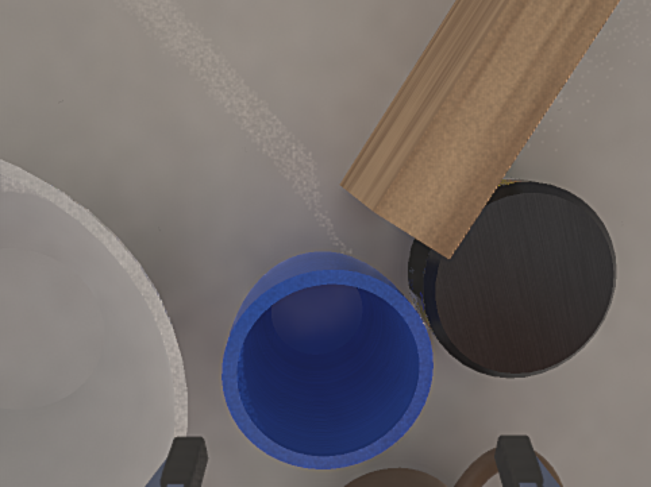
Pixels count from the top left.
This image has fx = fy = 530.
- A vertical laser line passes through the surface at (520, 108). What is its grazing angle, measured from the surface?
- 90°
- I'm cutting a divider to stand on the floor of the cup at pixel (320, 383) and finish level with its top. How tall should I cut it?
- 6.3 cm
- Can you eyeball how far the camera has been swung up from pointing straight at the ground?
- 12°
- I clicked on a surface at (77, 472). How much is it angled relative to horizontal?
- 55°
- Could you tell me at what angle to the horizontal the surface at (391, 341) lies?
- 81°
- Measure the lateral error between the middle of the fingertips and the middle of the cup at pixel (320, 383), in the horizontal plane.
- 0.8 cm
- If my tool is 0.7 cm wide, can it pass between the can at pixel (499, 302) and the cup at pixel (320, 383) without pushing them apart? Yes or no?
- yes
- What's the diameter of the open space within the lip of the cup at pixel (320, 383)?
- 6.1 cm
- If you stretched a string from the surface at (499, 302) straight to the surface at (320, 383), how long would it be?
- 8.2 cm
